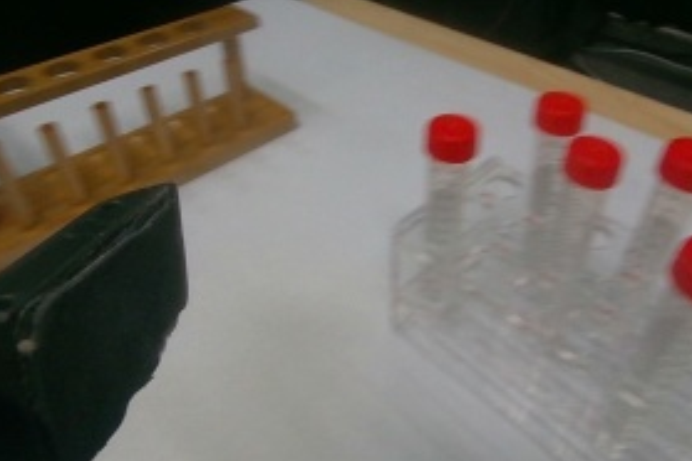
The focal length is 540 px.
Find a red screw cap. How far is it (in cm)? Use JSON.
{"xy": [452, 130], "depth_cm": 20.3}
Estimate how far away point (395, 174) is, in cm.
38.9
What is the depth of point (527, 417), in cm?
24.5
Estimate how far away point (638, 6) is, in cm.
212.0
